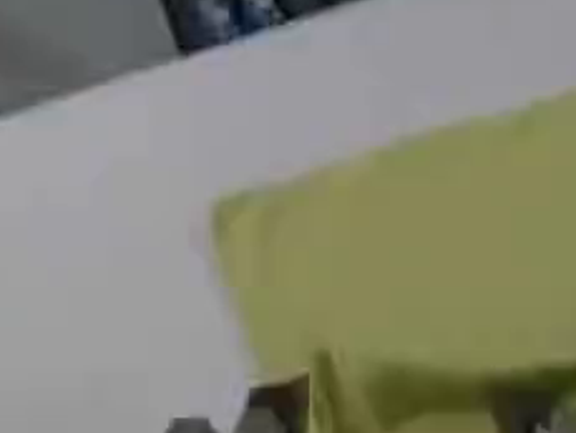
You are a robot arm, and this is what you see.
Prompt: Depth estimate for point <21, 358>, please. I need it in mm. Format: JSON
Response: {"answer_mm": 420}

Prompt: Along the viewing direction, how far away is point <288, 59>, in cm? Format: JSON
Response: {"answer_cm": 63.5}

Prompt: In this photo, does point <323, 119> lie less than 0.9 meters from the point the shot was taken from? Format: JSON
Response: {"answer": true}

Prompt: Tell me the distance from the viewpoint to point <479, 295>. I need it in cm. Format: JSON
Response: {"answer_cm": 36.1}

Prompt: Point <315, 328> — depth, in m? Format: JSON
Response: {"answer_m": 0.374}

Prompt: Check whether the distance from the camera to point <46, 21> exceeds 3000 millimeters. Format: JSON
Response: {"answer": false}

